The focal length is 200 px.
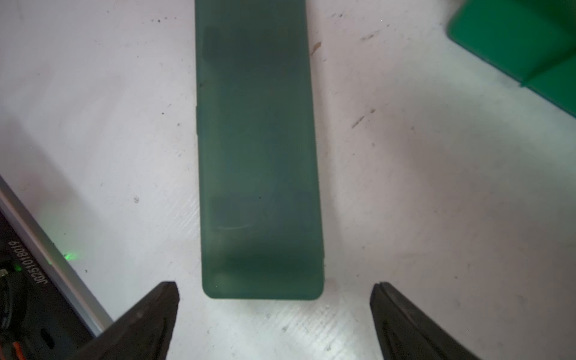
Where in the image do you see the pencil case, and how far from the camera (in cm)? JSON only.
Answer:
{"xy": [255, 149], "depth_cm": 12.3}

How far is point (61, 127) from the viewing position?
6.52 inches

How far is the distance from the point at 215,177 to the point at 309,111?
0.227ft

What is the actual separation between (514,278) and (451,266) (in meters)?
0.032

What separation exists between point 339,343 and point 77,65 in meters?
0.279

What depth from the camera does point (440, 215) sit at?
12.2 cm

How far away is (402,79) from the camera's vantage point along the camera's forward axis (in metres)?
0.130

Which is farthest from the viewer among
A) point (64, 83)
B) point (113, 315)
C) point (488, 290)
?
point (64, 83)

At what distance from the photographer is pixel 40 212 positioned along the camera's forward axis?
16.2 centimetres

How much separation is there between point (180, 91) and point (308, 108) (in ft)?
0.325

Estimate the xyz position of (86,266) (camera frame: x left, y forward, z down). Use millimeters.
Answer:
(148, 153, 62)

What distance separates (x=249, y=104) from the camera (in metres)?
0.125

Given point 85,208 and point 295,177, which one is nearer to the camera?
point 295,177

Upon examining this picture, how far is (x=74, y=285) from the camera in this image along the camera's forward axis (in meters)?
0.154

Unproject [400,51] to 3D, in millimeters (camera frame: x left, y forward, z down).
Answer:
(-79, 132, -78)

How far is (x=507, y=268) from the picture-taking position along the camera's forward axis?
0.115 m

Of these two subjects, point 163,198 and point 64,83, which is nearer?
point 163,198

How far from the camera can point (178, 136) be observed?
15.0 centimetres
